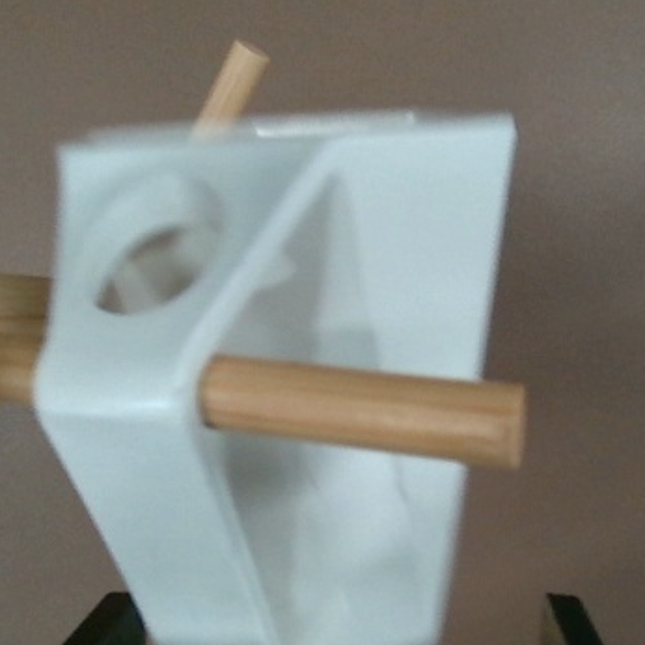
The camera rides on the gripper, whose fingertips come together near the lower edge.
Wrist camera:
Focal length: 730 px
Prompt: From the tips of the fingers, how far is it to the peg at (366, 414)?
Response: Approx. 10.2 cm.

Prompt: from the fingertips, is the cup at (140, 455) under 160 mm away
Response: Yes.

